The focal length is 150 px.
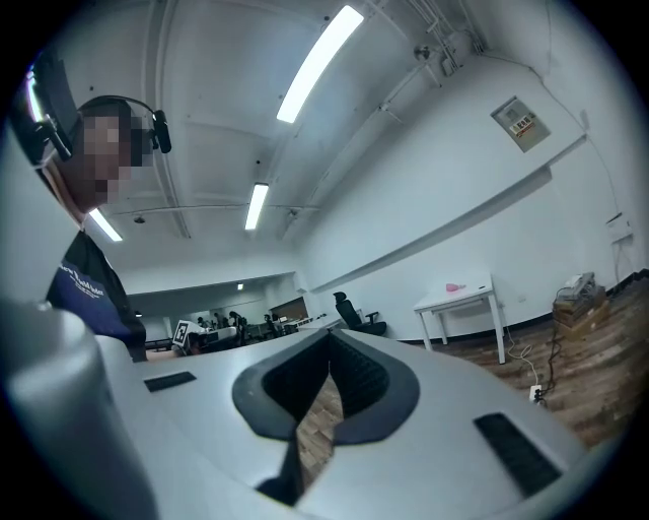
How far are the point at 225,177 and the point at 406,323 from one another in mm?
3884

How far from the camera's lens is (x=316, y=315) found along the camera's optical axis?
4.178m

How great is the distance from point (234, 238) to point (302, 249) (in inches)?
75.77

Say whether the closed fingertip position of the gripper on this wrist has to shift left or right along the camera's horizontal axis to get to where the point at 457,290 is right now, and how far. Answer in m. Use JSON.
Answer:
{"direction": "right", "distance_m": 1.397}

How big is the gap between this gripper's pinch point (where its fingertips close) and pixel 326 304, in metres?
3.958

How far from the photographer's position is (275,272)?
13.191 feet

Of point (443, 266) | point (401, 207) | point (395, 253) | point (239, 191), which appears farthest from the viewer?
point (239, 191)

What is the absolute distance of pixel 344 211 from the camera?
282.9 centimetres

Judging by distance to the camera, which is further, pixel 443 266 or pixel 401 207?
pixel 401 207

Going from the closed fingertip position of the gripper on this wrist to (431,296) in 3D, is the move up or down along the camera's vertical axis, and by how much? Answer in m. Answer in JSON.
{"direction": "down", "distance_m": 0.446}

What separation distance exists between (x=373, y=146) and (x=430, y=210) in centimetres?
141.2

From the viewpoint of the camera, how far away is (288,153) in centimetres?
215.7

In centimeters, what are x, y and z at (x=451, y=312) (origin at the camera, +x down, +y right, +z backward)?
(73.9, 162.1, -157.1)

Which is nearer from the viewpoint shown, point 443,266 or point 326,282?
point 443,266

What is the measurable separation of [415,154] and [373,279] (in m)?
2.039

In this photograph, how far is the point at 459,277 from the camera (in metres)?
1.503

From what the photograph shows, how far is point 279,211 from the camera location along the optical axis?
352.6cm

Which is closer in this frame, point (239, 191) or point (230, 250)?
point (239, 191)

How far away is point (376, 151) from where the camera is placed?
6.842 ft

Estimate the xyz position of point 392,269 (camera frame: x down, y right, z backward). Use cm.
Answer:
(23.0, 105.4, -228.4)

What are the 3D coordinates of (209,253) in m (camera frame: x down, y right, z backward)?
(-0.043, -2.978, -3.335)

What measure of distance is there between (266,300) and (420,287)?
17.290ft

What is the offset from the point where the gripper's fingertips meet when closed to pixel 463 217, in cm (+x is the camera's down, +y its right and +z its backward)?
(-49.4, 163.8, -130.7)

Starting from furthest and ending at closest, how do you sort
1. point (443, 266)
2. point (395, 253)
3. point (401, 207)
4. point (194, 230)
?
point (194, 230) > point (395, 253) > point (401, 207) > point (443, 266)

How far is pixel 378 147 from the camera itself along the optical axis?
80.36 inches

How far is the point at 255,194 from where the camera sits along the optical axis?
2.084 m

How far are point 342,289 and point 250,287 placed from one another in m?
3.882
